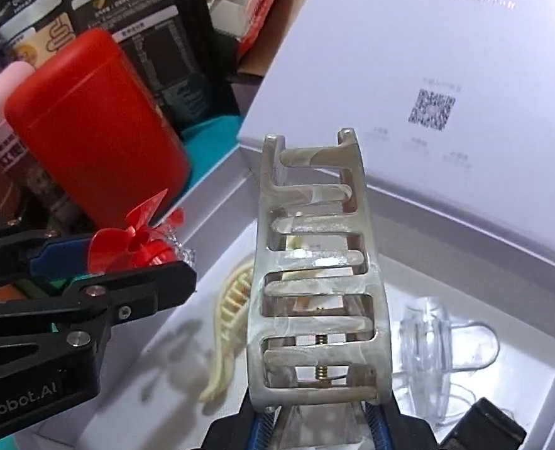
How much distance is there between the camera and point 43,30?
27.7 centimetres

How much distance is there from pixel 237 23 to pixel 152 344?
25.2 cm

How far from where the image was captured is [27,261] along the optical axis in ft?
0.458

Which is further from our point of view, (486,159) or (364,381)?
(486,159)

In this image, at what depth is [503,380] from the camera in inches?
5.96

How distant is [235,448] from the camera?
0.077m

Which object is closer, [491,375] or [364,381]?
[364,381]

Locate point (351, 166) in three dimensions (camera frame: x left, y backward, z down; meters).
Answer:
(-0.020, -0.106, -0.017)

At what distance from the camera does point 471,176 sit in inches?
6.00

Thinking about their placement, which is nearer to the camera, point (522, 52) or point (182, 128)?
point (522, 52)

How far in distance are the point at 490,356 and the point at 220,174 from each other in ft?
0.598

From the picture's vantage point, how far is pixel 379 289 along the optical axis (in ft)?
0.301

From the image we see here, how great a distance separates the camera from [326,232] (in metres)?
0.102

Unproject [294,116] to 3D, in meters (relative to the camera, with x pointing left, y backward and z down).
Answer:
(-0.009, -0.213, -0.062)

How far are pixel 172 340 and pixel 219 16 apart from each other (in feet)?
0.851

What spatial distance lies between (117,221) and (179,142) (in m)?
0.081

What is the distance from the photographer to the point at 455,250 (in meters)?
0.169
